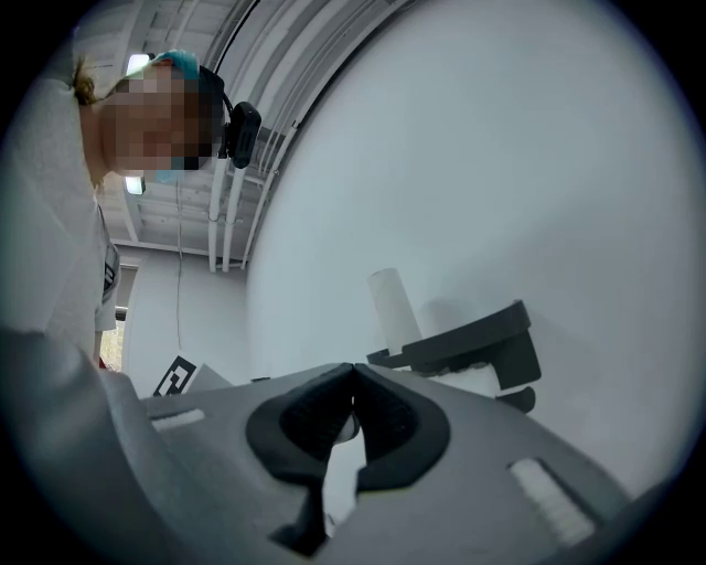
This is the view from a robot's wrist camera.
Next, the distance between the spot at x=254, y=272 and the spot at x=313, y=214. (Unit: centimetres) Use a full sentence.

The actual distance between the spot at x=254, y=272 and the spot at x=313, y=214 is close to 131.0 cm.

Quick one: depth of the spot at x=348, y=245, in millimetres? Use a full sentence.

Looking through the camera, the spot at x=348, y=245 is about 391 mm away.

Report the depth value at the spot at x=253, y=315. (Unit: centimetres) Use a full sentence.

The spot at x=253, y=315 appears at a camera distance of 138.4 cm.

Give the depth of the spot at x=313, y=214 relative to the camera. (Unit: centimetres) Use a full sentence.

From the viewpoint of this photo, the spot at x=313, y=214 is 56.5 cm away.

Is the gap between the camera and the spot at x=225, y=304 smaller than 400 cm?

yes

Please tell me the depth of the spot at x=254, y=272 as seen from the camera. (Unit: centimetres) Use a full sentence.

From the lens, the spot at x=254, y=272 is about 154.1 cm away.

